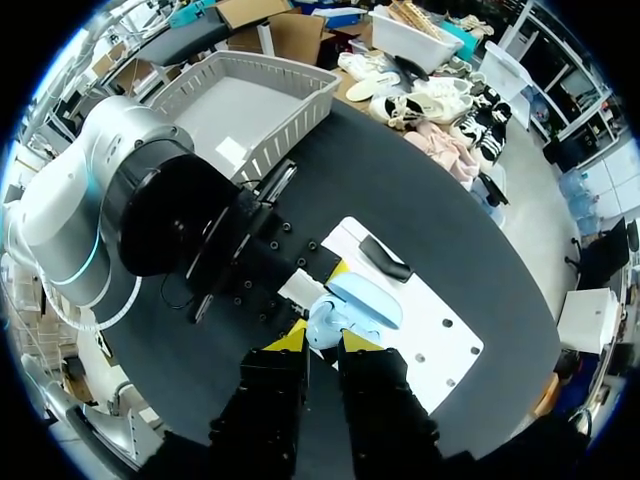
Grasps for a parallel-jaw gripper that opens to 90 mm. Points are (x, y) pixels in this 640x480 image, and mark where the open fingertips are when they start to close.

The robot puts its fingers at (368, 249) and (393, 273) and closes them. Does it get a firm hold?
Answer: No

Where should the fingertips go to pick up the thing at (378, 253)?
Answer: [[370, 274], [391, 248]]

